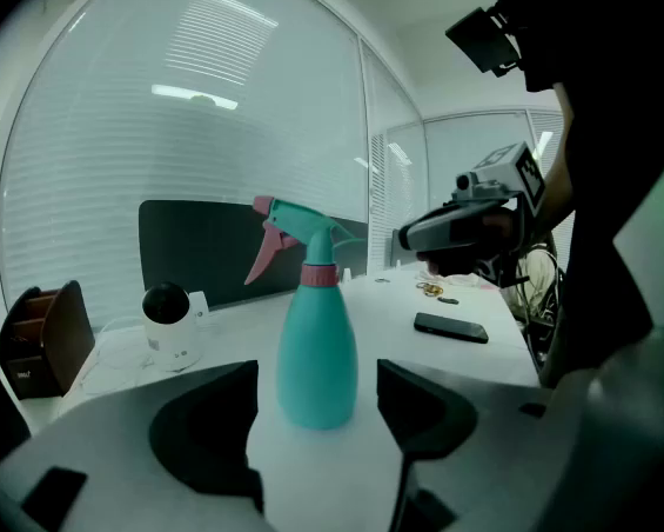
Tell me the distance from the viewpoint to the surface at column 210, row 327. Round it. Reply in plain English.
Answer:
Measured from the camera, the surface at column 210, row 327 is 29 cm away.
Tell me the distance from the viewpoint to the surface at column 394, row 201. Round it. Reply in plain English.
Answer:
Measured from the camera, the surface at column 394, row 201 is 105 cm away.
Tell me the distance from the viewpoint to the surface at column 276, row 188. Round it. Reply in plain English.
Answer:
Measured from the camera, the surface at column 276, row 188 is 51 cm away.
Tell me the distance from the viewpoint to the surface at column 304, row 436. Round it. Reply in plain English.
Answer:
Measured from the camera, the surface at column 304, row 436 is 12 cm away.
